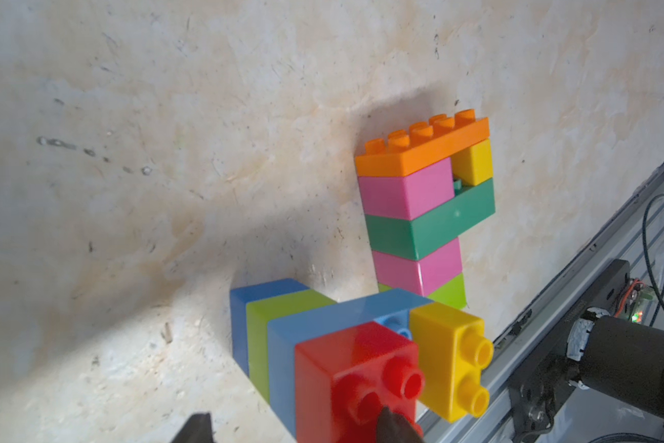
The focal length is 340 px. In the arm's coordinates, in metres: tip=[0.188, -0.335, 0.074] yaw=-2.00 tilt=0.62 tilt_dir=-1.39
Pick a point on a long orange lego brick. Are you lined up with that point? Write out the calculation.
Long orange lego brick: pixel (435, 139)
Where the gripper would land if lowered straight down: (214, 339)
Gap right in the picture: about 0.090 m
Gap up in the picture: about 0.078 m
Picture right, in the arm's axes = (cos(yaw), sin(yaw)) = (cos(-2.00), sin(-2.00)) = (-0.416, -0.909)
Picture up, in the arm's axes = (-sin(yaw), cos(yaw)) = (0.909, -0.416)
Move = gap right * picture right + gap up * picture up = 0.090 * (-0.416, -0.909) + 0.078 * (0.909, -0.416) = (0.033, -0.114) m
Goal = tip + move = (0.188, -0.335) + (0.033, -0.114) = (0.221, -0.449) m
Length of the move = sqrt(0.033^2 + (-0.114)^2) = 0.119 m
Lined up (within 0.02 m)? 0.119 >= 0.02, so no
